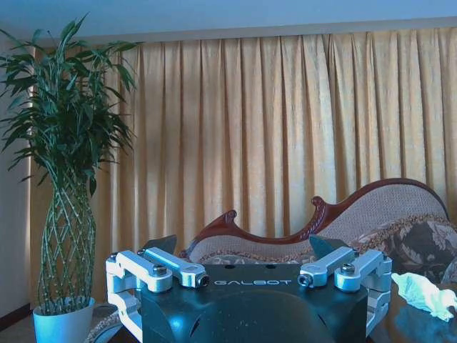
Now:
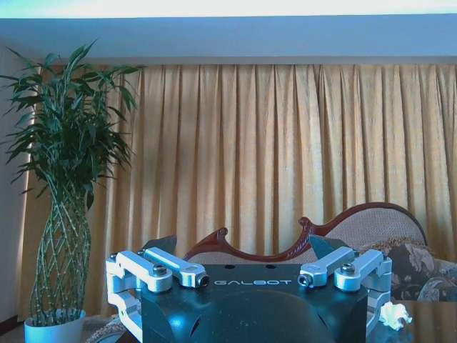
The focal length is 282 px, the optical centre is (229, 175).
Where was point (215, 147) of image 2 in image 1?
[220, 127]
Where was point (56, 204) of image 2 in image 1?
[57, 191]
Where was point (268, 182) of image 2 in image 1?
[277, 162]
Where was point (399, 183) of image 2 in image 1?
[416, 158]
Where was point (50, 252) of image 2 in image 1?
[54, 240]
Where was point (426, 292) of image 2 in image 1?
[453, 272]
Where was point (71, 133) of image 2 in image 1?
[67, 116]
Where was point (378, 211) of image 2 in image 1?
[396, 188]
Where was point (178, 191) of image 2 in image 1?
[183, 175]
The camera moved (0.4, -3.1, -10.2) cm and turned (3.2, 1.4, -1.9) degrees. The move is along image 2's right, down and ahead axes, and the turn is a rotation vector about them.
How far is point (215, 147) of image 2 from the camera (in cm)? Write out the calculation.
Match in image 1: (220, 127)
Lens distortion: small
With the camera's turn undone = (220, 127) rotated by (-3.2, -1.4, 1.9) degrees = (215, 143)
Parallax in y = 143 - 147 = -4 px, too small to triangulate
Depth by eye ~ 253.7 cm
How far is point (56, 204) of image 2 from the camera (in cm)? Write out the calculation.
Match in image 1: (57, 191)
Lens distortion: small
With the camera's turn undone = (57, 191) rotated by (-3.2, -1.4, 1.9) degrees = (46, 201)
Parallax in x = 46 - 56 = -10 px
Pixels from centre = 46 - 229 = -183 px
Depth = (focal length * move right - pixels from centre * move ahead) / parallax = (282 * 0.4 - (-183) * (-10.2)) / (-10) = (112.8 - 1866.6) / (-10) = -1753.8 / (-10) = 175.4 cm
